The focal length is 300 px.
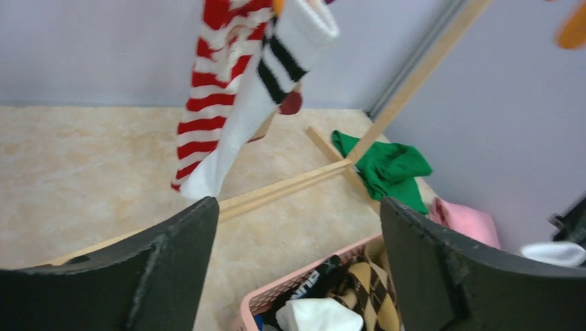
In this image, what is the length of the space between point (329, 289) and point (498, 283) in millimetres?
353

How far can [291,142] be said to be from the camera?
0.691 metres

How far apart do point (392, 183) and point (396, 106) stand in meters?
0.216

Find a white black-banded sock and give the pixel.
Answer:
(256, 96)

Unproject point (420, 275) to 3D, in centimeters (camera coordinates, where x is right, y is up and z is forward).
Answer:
(4.1, -3.7, 10.0)

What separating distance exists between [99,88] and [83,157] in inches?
6.05

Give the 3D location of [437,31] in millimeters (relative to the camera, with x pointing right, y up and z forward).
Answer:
(395, 381, 840)

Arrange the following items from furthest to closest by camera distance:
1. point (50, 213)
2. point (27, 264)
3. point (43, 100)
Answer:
1. point (43, 100)
2. point (50, 213)
3. point (27, 264)

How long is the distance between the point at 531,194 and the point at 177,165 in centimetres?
80.3

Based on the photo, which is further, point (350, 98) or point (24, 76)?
point (350, 98)

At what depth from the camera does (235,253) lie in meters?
0.441

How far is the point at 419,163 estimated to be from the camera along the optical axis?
2.224ft

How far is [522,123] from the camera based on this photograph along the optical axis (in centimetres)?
71.7

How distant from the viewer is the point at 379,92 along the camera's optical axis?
0.985 metres

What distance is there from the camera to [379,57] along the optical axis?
852 millimetres

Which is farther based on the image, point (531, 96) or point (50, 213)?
point (531, 96)

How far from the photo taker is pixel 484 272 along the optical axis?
0.216 ft

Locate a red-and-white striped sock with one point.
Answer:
(207, 103)

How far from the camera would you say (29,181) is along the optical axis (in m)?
0.384
